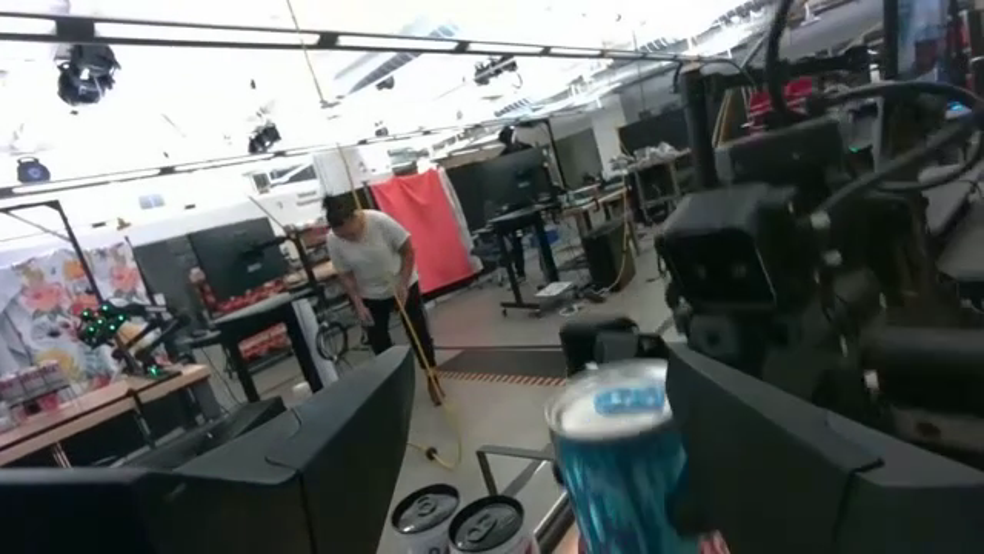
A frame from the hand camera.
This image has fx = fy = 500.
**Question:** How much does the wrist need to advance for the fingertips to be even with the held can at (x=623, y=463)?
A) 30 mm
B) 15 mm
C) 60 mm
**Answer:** A

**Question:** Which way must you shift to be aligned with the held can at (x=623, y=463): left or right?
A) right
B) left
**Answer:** A

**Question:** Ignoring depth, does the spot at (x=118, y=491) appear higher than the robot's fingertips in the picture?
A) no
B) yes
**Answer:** A

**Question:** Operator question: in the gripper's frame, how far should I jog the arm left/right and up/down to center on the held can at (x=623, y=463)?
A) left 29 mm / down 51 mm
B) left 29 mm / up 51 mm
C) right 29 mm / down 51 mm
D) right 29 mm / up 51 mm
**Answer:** C

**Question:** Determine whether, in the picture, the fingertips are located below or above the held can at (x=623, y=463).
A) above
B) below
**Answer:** A

